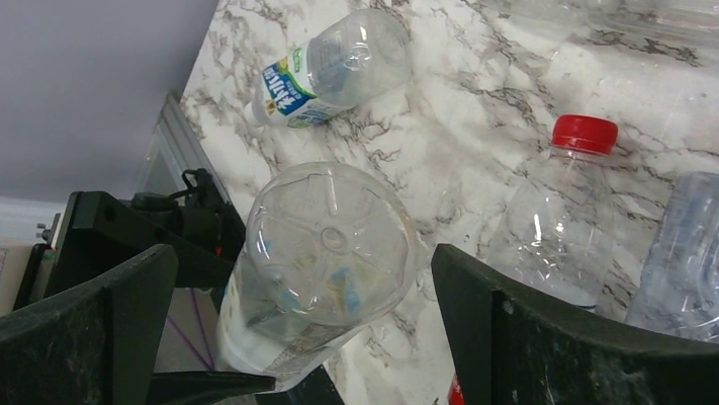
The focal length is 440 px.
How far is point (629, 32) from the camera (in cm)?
26.3
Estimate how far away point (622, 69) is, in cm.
26.5
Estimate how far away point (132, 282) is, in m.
0.11
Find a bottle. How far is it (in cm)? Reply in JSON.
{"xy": [349, 64], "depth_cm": 36.0}
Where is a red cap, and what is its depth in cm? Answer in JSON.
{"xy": [585, 133], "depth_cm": 23.9}
